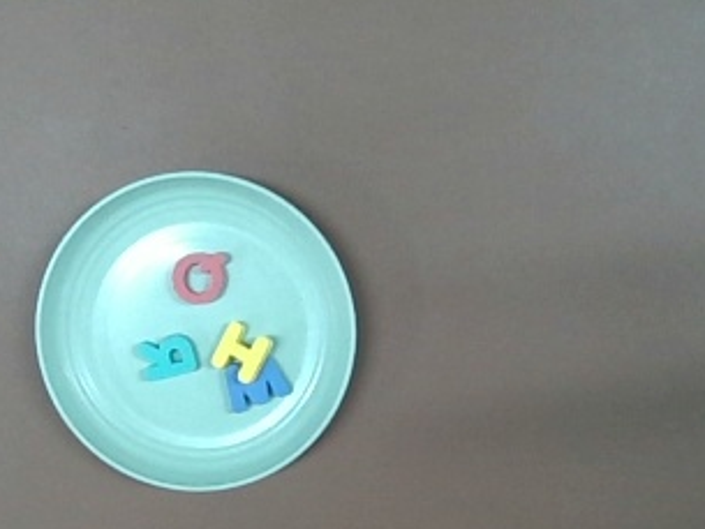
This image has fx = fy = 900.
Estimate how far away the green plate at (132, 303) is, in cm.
56.4
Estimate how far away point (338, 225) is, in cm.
56.2
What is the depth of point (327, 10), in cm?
53.7
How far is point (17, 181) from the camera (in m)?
0.57
